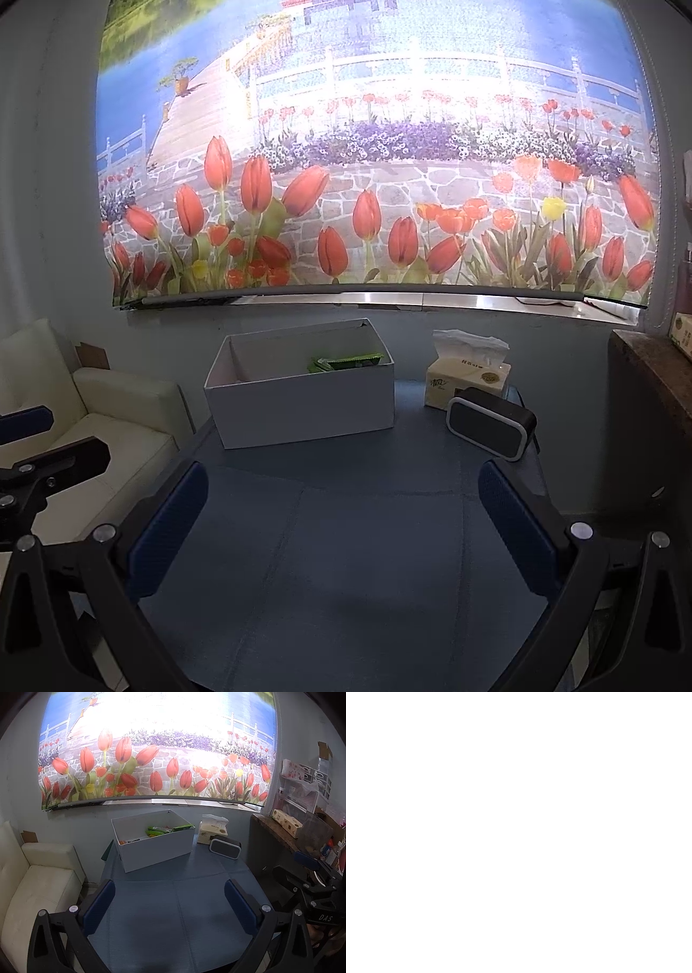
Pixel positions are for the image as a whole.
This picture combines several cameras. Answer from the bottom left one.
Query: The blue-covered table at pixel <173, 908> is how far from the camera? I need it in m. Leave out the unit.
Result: 0.342
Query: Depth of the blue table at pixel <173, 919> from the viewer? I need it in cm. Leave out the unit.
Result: 31.2
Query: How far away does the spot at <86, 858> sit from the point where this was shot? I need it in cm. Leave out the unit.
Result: 81.2
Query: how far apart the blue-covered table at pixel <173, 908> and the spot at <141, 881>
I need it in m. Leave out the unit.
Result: 0.139
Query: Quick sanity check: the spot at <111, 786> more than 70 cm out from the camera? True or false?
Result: False.
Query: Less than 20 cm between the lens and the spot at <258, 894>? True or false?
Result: False.
